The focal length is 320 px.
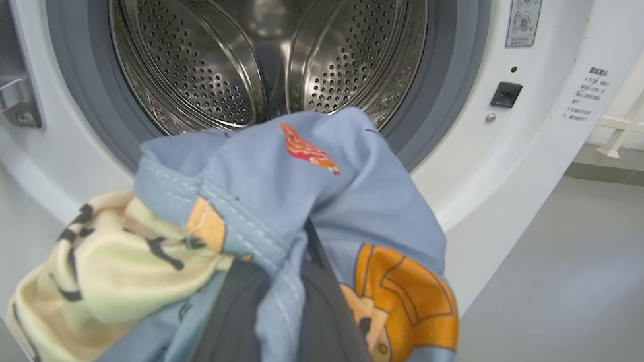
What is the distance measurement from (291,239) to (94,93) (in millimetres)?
236

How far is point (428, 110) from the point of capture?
0.954 feet

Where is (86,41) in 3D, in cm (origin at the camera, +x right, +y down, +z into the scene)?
(-16.6, -9.8, 20.5)

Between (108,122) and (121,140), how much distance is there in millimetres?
18

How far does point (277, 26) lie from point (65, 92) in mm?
337

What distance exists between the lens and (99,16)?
0.211 m

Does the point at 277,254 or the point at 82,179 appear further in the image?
the point at 82,179

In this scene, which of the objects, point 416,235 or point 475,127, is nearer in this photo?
point 416,235

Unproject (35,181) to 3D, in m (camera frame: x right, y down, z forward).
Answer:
(-0.250, 0.001, 0.254)

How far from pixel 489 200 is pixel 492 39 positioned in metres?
0.156

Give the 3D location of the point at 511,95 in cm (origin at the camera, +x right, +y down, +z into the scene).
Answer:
(16.3, -7.4, 29.2)

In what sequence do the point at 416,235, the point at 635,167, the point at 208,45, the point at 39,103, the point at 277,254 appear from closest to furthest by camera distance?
1. the point at 277,254
2. the point at 416,235
3. the point at 39,103
4. the point at 208,45
5. the point at 635,167

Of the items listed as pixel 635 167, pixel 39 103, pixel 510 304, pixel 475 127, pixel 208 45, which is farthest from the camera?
pixel 635 167

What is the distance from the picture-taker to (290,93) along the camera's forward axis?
54.6cm

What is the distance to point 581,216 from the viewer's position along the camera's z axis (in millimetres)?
1029

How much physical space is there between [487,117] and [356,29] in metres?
0.296

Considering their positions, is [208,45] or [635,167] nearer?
[208,45]

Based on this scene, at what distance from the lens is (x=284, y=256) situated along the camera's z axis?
80 mm

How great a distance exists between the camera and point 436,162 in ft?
1.070

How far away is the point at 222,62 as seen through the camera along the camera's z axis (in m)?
0.496

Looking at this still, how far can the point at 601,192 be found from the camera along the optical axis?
3.910 feet

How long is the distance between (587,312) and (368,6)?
2.485ft

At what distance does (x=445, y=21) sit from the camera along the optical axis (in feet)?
0.834
